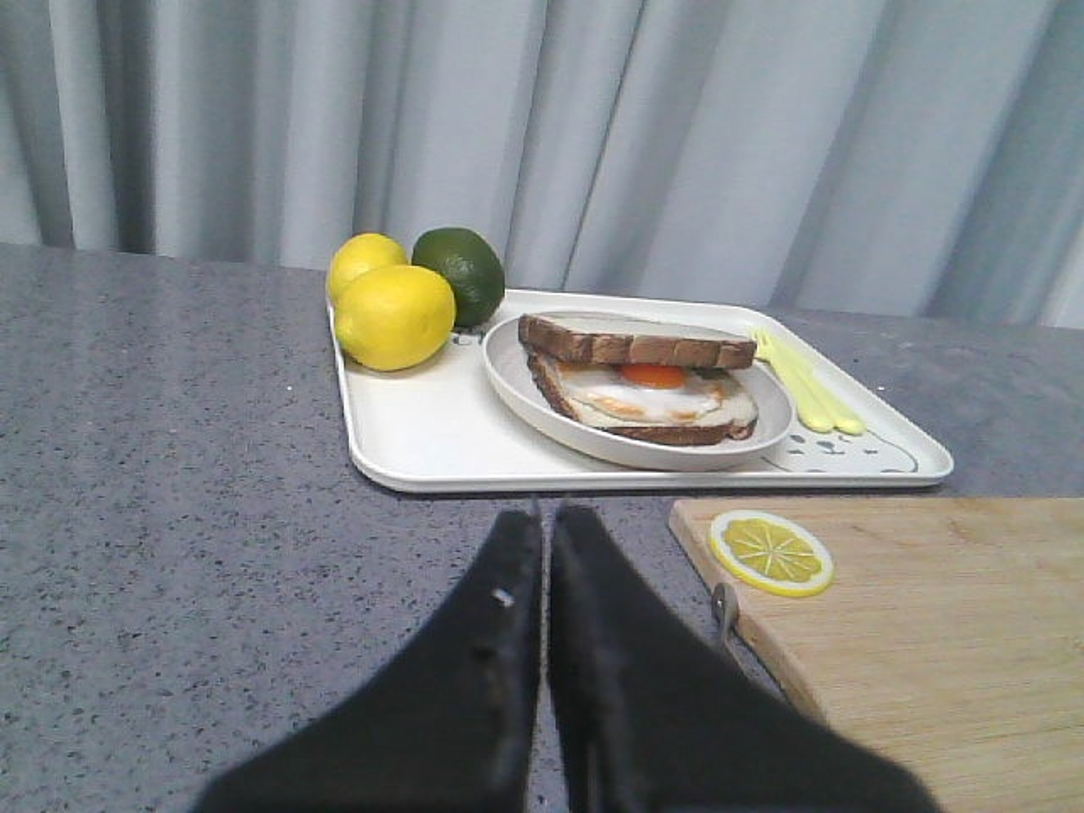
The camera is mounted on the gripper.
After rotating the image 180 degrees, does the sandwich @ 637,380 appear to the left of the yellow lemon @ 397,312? Yes
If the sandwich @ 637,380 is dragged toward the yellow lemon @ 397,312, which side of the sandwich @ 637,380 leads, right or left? Left
